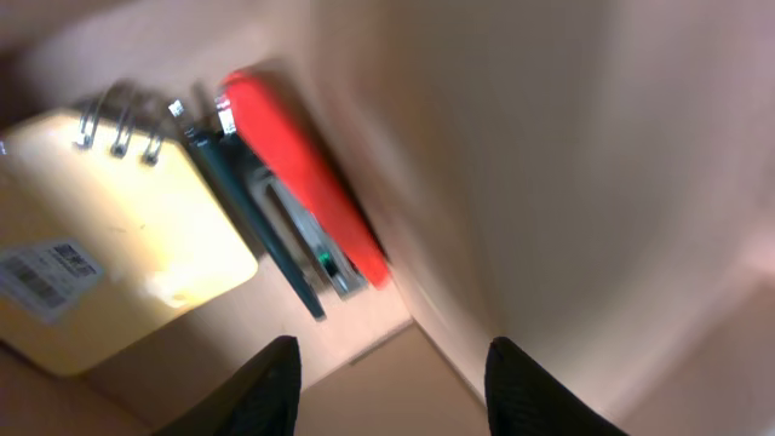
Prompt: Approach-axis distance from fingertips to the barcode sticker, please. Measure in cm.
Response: About 3.6 centimeters.

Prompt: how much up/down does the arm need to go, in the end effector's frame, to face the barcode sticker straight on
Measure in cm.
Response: Up: 0.1 centimeters.

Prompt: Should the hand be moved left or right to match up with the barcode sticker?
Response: Left.

